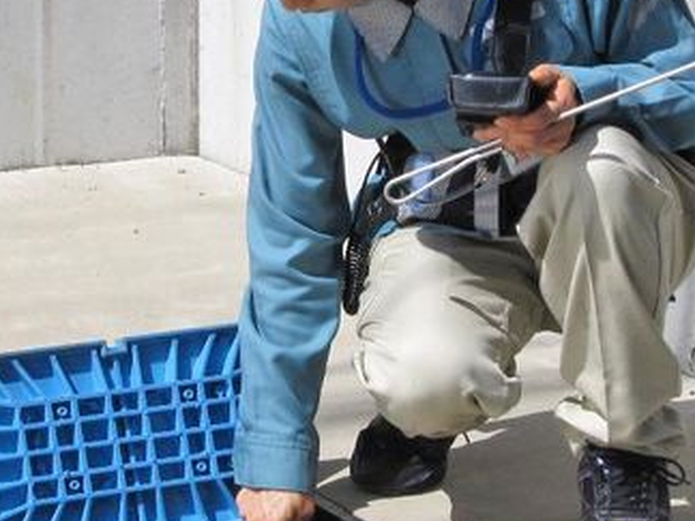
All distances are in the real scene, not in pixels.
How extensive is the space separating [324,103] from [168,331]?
816 millimetres

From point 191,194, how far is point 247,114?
27cm

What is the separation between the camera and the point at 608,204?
3960mm

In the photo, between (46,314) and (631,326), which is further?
(46,314)

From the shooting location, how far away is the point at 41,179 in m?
6.42

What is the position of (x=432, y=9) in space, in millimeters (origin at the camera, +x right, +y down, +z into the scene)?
(122, -361, 3976)

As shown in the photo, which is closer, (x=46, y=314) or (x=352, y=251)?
(x=352, y=251)

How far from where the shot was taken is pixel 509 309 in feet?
13.9

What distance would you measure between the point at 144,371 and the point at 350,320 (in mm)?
1007

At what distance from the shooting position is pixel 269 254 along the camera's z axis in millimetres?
4159

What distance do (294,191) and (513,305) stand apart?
1.28 feet

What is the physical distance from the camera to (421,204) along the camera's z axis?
14.0 ft

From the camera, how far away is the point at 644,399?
13.3ft

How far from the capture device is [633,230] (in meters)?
3.98

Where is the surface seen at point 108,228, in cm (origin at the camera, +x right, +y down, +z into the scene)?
(-52, -7, 603)

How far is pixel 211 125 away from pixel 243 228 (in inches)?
25.7

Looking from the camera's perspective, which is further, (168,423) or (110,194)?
(110,194)

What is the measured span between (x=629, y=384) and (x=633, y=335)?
0.24 ft

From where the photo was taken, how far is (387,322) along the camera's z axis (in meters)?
4.22

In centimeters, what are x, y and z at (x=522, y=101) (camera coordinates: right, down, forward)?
(24, -22, 380)

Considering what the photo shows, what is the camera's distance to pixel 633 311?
4.03m
